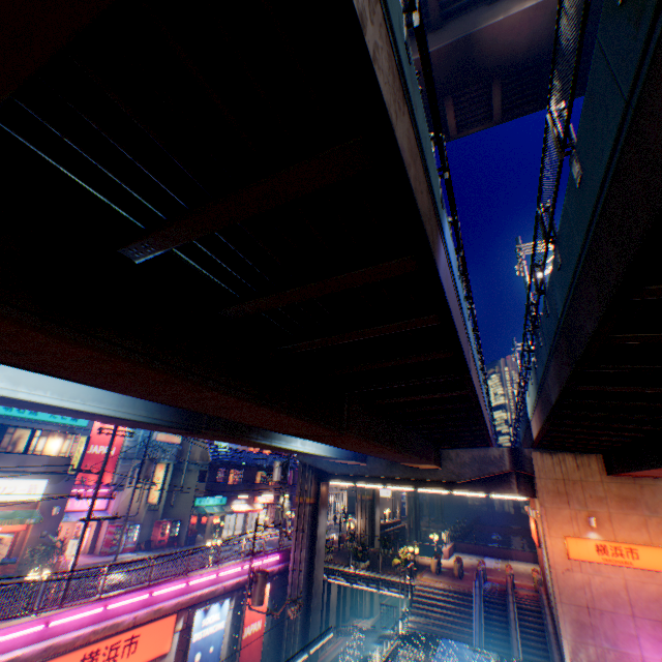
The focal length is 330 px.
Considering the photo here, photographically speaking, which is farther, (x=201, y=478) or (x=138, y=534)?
(x=201, y=478)

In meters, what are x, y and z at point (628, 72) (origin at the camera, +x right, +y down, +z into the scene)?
(3.07, -2.66, 3.42)

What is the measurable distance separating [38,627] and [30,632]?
299 mm

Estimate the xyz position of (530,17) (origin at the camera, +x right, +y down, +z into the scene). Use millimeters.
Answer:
(7505, -11833, 12477)

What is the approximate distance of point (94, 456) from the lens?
26125 mm

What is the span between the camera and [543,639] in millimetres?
19531

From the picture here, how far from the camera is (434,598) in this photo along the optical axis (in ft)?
74.7

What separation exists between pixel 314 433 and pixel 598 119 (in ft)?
28.9

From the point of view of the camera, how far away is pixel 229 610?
67.7 feet

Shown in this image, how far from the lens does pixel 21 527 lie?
67.9 feet

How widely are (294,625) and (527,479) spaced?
744 inches

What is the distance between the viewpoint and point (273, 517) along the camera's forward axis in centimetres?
4225

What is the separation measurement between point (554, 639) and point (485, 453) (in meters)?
10.1

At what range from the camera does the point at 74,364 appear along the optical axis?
4.29m

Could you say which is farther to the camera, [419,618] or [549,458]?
[419,618]

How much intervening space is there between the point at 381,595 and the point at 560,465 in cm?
3252

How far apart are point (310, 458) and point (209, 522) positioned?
632 inches

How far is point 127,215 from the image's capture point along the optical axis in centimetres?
386

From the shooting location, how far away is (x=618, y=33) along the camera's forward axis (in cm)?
352

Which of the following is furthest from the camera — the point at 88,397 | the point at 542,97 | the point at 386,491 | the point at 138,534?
the point at 386,491

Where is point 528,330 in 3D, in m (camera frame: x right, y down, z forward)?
(8.44, -0.02, 14.18)

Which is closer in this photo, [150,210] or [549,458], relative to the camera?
[150,210]

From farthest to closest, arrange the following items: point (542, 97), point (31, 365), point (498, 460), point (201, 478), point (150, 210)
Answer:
point (201, 478), point (498, 460), point (542, 97), point (31, 365), point (150, 210)
